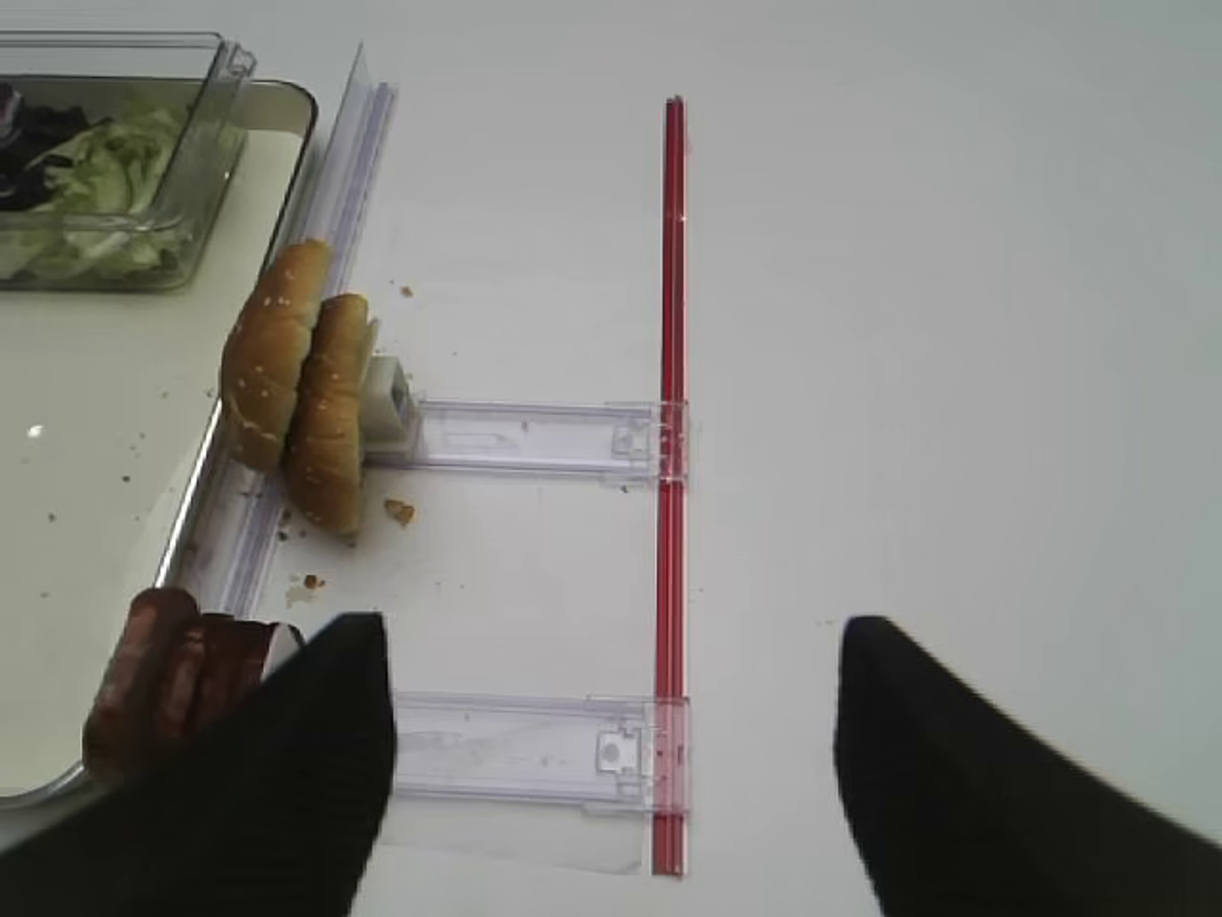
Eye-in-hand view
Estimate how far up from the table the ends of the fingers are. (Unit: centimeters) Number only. 21.6
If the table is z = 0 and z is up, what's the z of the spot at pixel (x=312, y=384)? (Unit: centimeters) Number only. 7.6
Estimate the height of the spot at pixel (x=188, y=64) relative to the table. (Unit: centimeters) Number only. 4.5
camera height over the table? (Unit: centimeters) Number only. 33.3
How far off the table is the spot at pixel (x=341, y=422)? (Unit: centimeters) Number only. 7.0
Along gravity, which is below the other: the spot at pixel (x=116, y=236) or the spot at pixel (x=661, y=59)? spot at pixel (x=661, y=59)
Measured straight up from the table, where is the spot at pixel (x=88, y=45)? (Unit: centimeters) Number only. 4.2
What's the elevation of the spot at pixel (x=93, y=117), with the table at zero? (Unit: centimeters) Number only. 2.3
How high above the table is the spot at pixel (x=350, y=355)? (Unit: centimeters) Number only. 7.5
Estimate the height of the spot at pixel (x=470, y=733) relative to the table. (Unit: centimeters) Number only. 0.0
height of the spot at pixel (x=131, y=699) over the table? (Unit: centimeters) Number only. 7.0
